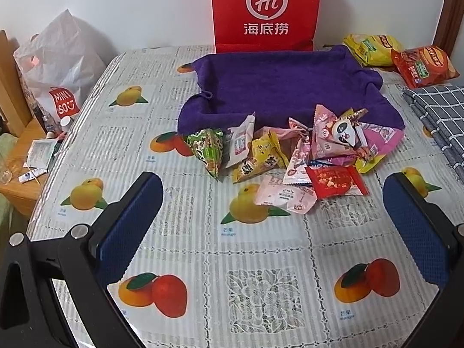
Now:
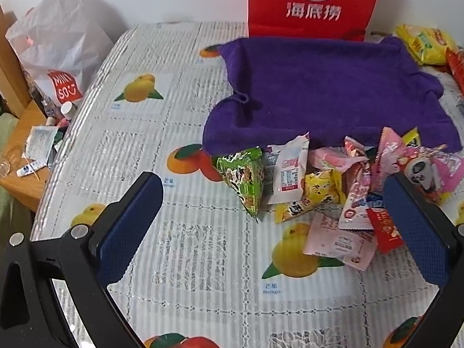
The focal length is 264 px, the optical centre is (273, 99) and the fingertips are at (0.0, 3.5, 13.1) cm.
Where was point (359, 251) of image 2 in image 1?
[301, 200]
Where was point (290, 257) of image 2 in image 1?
[244, 208]
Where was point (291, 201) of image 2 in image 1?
[242, 161]
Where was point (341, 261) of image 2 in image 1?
[286, 209]
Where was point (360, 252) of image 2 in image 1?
[301, 201]
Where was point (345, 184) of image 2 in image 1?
[289, 151]
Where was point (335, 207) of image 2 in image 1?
[281, 171]
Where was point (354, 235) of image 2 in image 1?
[296, 188]
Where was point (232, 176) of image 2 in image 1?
[197, 145]
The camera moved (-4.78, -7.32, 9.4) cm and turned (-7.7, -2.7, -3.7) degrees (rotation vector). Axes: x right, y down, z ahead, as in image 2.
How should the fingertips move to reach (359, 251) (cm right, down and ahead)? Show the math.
In image 1: (301, 200)
Lens distortion: too large to triangulate
Estimated depth ≈ 23.5 cm
Right of the camera ≈ 9.1 cm
Down from the camera ≈ 16.0 cm
Offset = (right, down, depth) - fingertips = (9.1, 16.0, 23.5) - (0.0, 3.5, 13.1) = (9.1, 12.5, 10.4) cm
Between the fingers? no
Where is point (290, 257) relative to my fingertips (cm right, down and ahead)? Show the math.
In image 1: (244, 208)
Lens distortion: too large to triangulate
Estimated depth ≈ 24.4 cm
Right of the camera ≈ 1.7 cm
Down from the camera ≈ 16.8 cm
Offset = (right, down, depth) - fingertips = (1.7, 16.8, 24.4) - (0.0, 3.5, 13.1) = (1.7, 13.3, 11.3) cm
Between the fingers? no
